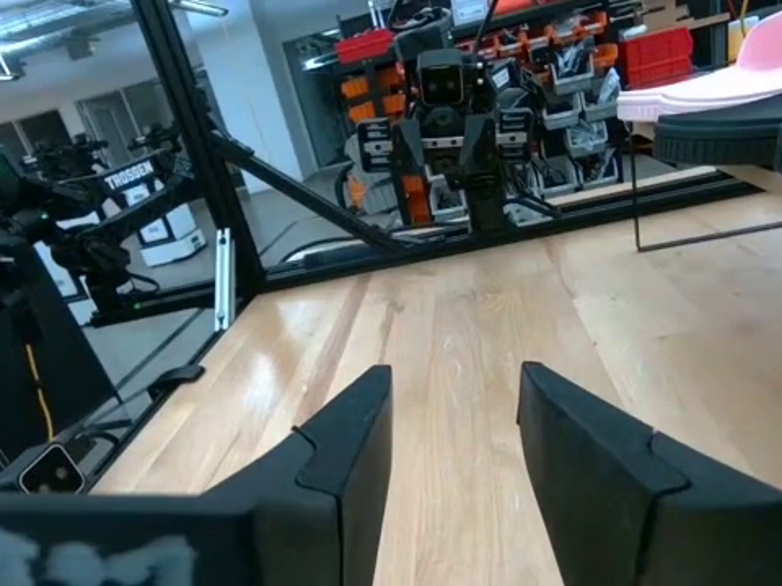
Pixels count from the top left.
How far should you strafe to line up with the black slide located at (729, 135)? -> 16.3 centimetres to the right
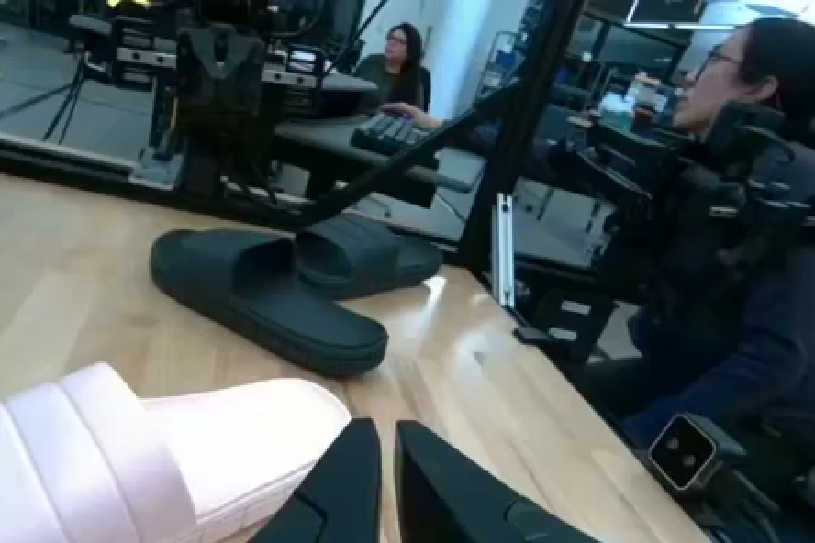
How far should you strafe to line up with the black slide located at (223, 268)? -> 9.8 centimetres to the left
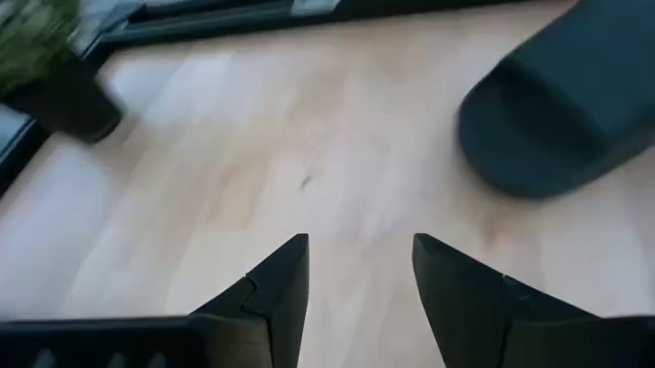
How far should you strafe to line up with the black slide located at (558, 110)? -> 11.8 centimetres to the right
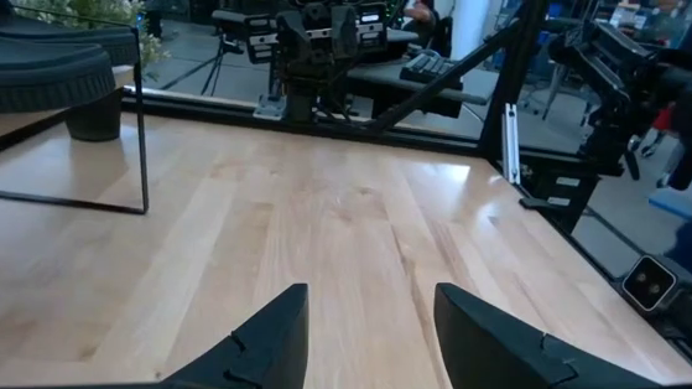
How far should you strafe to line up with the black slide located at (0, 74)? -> 17.0 centimetres to the left
